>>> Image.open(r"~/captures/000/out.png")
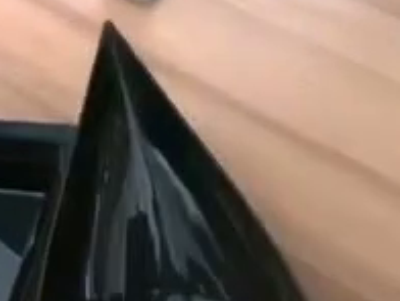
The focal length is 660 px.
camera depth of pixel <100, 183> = 122 mm.
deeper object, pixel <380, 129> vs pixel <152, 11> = Pixel <152, 11>.
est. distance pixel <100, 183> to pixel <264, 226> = 32 mm.
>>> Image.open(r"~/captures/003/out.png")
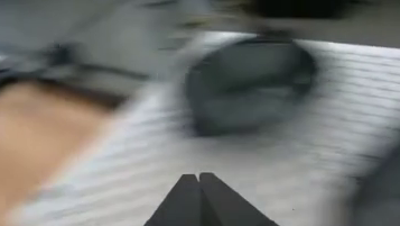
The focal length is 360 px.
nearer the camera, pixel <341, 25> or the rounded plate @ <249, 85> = The rounded plate @ <249, 85>.
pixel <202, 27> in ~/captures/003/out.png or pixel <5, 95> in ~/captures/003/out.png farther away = Pixel <202, 27> in ~/captures/003/out.png.
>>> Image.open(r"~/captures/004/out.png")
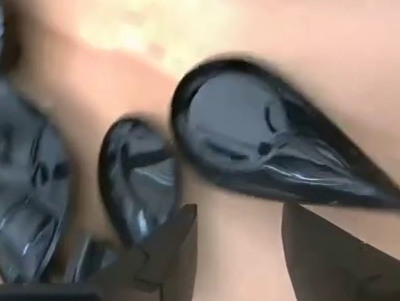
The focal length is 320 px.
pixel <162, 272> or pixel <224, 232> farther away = Pixel <224, 232>.
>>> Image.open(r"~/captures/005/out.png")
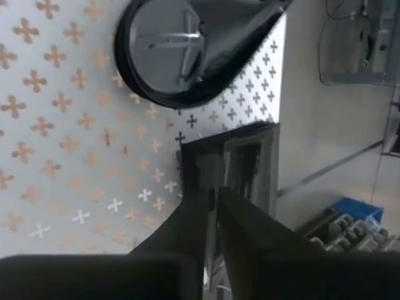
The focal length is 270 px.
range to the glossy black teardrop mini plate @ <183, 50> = 110 mm.
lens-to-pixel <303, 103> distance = 2102 mm.
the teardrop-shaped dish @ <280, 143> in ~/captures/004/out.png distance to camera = 116 mm.
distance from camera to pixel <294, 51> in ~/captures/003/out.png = 225 mm.
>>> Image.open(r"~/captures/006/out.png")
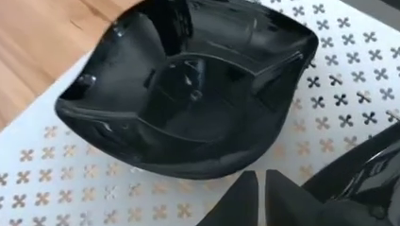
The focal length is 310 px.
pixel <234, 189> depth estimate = 85 mm.
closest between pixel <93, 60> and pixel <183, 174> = Pixel <183, 174>.
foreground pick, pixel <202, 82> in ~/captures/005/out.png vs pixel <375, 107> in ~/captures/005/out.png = Pixel <202, 82> in ~/captures/005/out.png.
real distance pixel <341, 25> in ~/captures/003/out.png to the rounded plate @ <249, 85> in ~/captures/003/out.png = 2202 mm.
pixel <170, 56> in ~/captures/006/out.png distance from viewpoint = 153 mm.
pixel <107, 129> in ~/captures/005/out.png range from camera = 115 mm.
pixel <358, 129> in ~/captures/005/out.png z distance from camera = 2864 mm.
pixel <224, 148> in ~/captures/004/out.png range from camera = 126 mm.
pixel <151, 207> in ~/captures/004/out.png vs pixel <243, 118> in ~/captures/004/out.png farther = Pixel <151, 207> in ~/captures/004/out.png.
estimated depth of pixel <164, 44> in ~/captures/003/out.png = 2488 mm.
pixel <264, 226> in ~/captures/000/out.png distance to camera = 128 mm.
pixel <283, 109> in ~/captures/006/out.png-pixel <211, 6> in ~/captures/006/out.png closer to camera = Pixel <283, 109> in ~/captures/006/out.png.
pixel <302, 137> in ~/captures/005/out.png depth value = 2198 mm.
